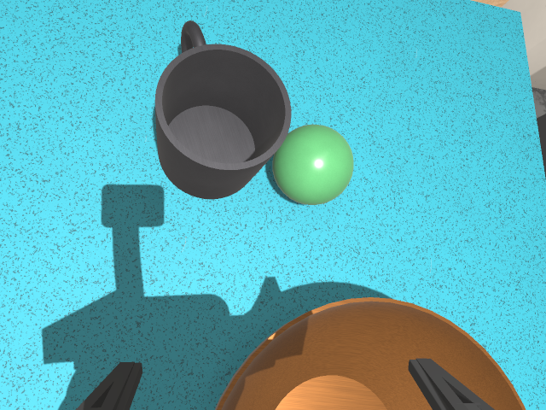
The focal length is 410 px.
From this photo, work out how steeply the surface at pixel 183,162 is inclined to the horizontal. 89 deg
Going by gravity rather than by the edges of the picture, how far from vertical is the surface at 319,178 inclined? 51 deg
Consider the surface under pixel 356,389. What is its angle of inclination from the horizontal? 0 deg
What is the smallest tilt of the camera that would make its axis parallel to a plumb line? 22 deg
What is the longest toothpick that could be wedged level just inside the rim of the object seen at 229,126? 8.6 cm
